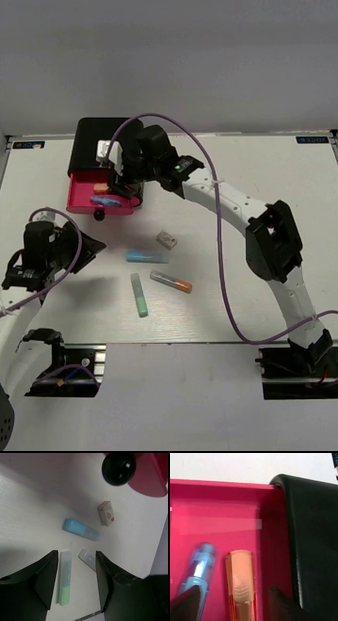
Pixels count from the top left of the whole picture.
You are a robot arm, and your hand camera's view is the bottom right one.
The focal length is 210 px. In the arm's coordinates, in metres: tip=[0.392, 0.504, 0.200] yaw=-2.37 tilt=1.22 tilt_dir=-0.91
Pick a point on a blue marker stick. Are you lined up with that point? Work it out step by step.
Blue marker stick: pixel (198, 570)
Going straight down, the gripper lands at: (221, 599)
Offset right in the image ≈ -0.024 m
Offset up in the image ≈ 0.021 m
Image right, in the arm's axes = (cos(yaw), sin(yaw)) = (cos(-2.37), sin(-2.37)) = (-0.717, -0.697)
Image up, in the arm's axes = (-sin(yaw), cos(yaw)) = (0.697, -0.717)
Move = offset right * image right + offset up * image up = -0.024 * (-0.717, -0.697) + 0.021 * (0.697, -0.717) = (0.032, 0.002) m
Target = tip + move = (0.392, 0.504) + (0.032, 0.002) = (0.424, 0.506) m
Length of the move = sqrt(0.032^2 + 0.002^2) = 0.032 m
Lined up (within 0.02 m)? 0.032 >= 0.02, so no
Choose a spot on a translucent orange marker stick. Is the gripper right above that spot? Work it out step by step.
Translucent orange marker stick: pixel (241, 595)
Going straight down, the gripper lands at: (221, 599)
Offset right in the image ≈ 0.016 m
Offset up in the image ≈ 0.002 m
Image right, in the arm's axes = (cos(yaw), sin(yaw)) = (cos(-2.37), sin(-2.37)) = (-0.717, -0.697)
Image up, in the arm's axes = (-sin(yaw), cos(yaw)) = (0.697, -0.717)
Move = offset right * image right + offset up * image up = 0.016 * (-0.717, -0.697) + 0.002 * (0.697, -0.717) = (-0.010, -0.013) m
Target = tip + move = (0.392, 0.504) + (-0.010, -0.013) = (0.382, 0.491) m
Length of the move = sqrt((-0.010)^2 + (-0.013)^2) = 0.016 m
Lined up (within 0.02 m)? 0.016 < 0.02, so yes
